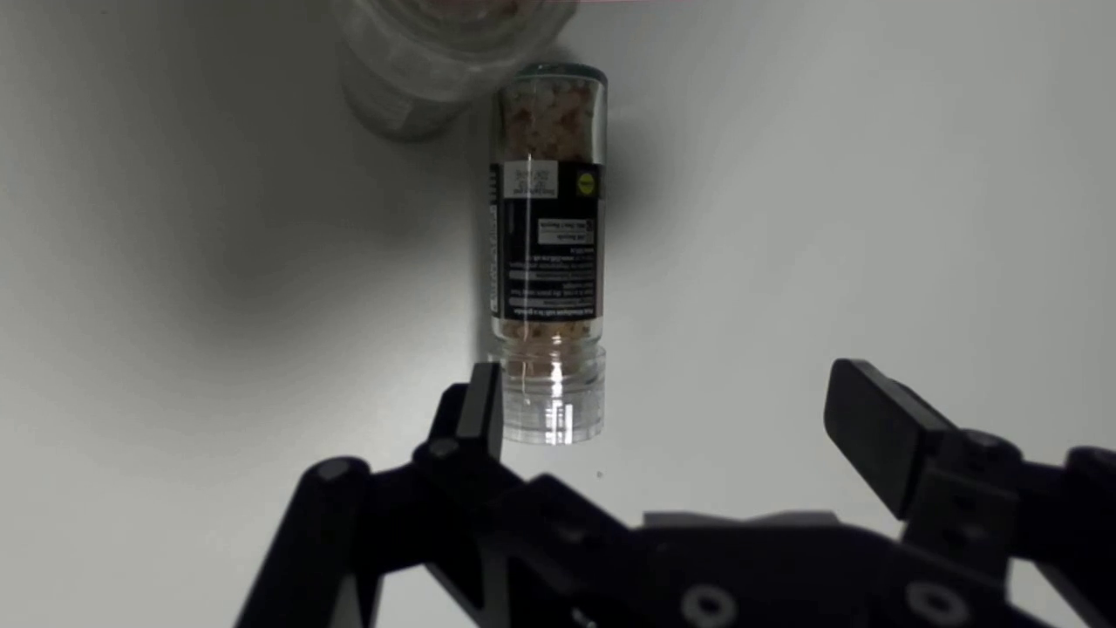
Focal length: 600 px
Edge to edge, the bottle at pixel (552, 103) spans 3.9 cm.
The estimated length of the bottle at pixel (552, 103) is 13.1 cm.
As far as I can tell, the bottle at pixel (552, 103) is 20.1 cm from the camera.
